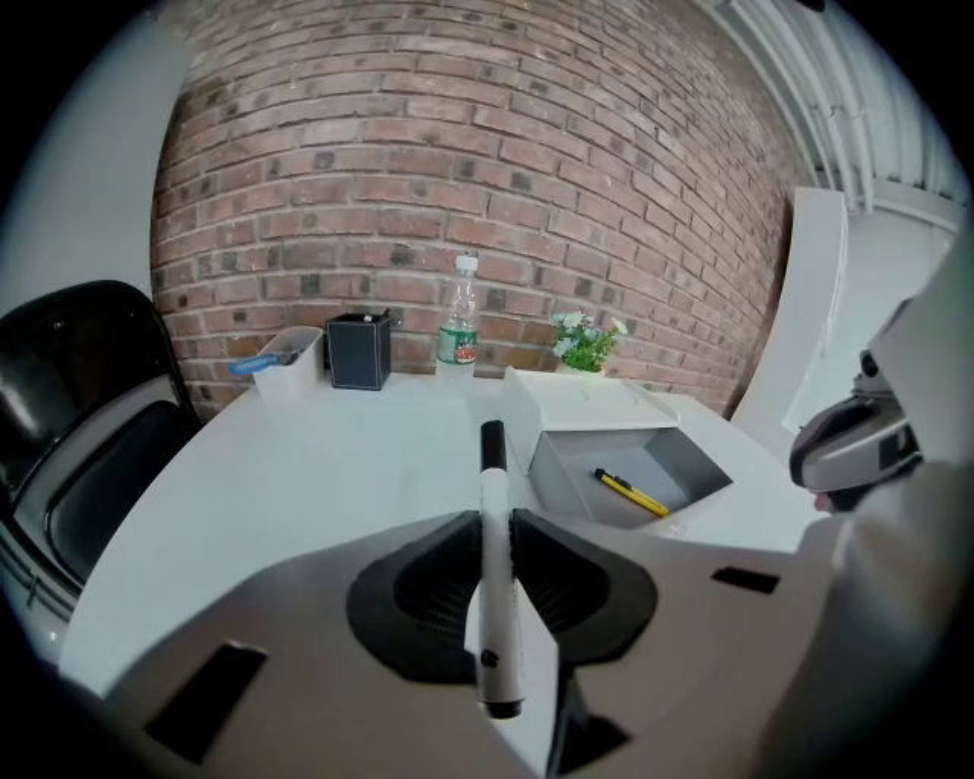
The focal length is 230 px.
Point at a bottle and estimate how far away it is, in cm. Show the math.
Pixel: (458, 330)
Edge pixels: (454, 380), (464, 256)
Span in pixels = sqrt((464 - 454)^2 + (380 - 256)^2) = 124 px
Physical span ≈ 19.6 cm
Depth = focal length * physical span / span in pixels = 230 * 19.6 / 124 = 36.4 cm
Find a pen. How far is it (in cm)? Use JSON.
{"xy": [620, 486], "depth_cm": 23.7}
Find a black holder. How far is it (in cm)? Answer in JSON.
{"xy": [359, 353], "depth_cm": 33.7}
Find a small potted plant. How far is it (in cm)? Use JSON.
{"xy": [583, 347], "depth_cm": 40.2}
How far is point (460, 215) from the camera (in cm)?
35.3
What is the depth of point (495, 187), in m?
0.339
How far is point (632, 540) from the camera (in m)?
0.061
